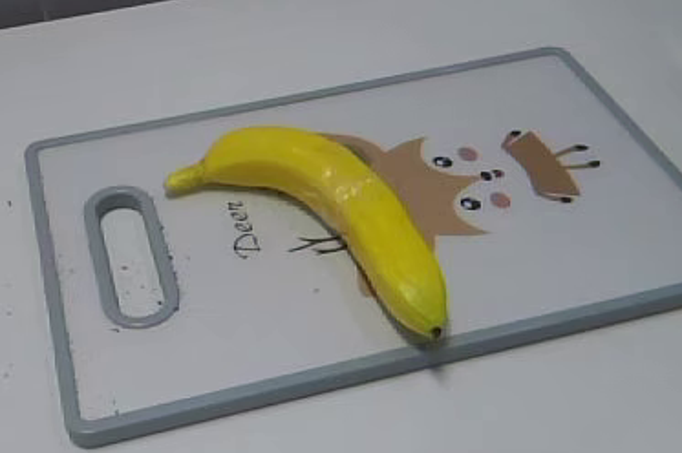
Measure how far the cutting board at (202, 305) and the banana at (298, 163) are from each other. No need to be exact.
10 cm.
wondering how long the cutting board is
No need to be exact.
36 cm.
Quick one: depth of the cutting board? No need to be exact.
46 cm.
